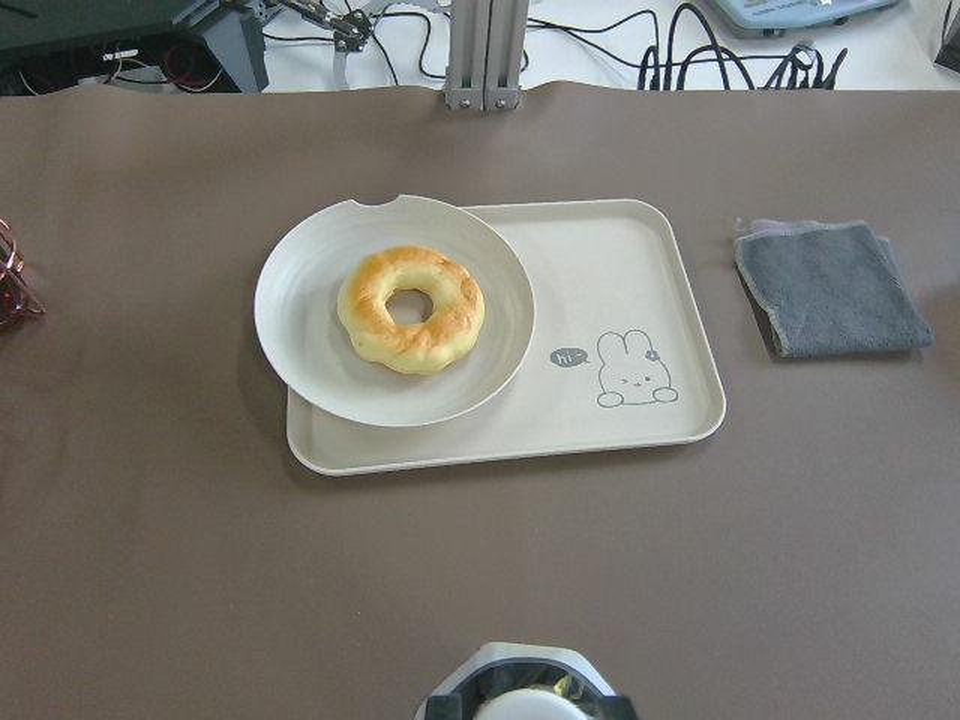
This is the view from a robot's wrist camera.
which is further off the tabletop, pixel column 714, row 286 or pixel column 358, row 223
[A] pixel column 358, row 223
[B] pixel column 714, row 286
[A] pixel column 358, row 223
